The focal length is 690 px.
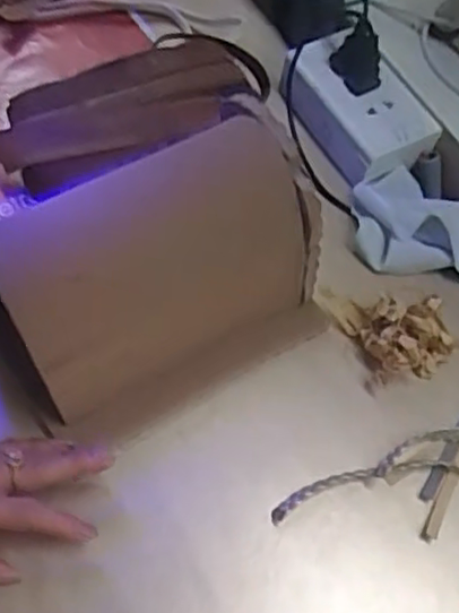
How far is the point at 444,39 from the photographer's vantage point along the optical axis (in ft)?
2.040

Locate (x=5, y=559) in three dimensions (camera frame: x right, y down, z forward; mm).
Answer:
(-135, 152, 393)

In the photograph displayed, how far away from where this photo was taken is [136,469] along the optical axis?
1.426 ft

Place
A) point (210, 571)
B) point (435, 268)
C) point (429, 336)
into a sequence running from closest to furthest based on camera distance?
point (210, 571)
point (429, 336)
point (435, 268)

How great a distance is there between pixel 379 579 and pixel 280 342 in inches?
6.91

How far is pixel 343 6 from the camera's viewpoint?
58.7cm

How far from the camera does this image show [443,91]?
0.598m

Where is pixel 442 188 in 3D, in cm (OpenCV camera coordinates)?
(16.7, -8.7, 57.9)

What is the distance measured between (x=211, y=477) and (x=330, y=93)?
1.060 ft

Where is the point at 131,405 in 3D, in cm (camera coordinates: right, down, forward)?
(-6.6, 6.8, 45.7)

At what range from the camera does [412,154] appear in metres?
0.569

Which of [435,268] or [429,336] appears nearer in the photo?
[429,336]

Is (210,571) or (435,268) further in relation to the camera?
(435,268)

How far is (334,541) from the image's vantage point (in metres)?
0.423

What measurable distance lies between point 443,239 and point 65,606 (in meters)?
0.369

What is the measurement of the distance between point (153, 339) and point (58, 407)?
2.85 inches

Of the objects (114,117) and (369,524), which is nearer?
(369,524)

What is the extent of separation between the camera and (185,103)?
56.1cm

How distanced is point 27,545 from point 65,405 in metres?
0.089

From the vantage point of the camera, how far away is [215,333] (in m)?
0.476

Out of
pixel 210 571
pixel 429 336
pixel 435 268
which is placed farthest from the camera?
pixel 435 268

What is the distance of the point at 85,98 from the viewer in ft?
1.834

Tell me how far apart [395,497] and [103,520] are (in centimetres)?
19.0
